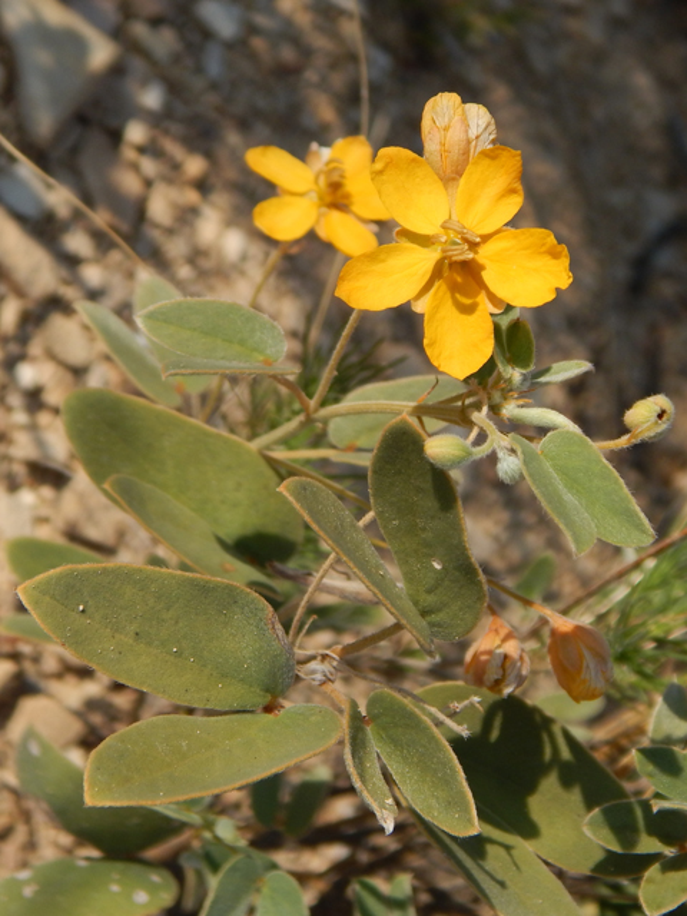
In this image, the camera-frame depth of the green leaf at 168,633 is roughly 136 mm.
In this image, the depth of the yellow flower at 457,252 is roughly 141 mm.
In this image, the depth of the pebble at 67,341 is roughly 219 mm.
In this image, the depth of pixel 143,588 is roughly 134 mm.
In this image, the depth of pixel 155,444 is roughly 167 mm.
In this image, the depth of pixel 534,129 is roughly 314 mm.
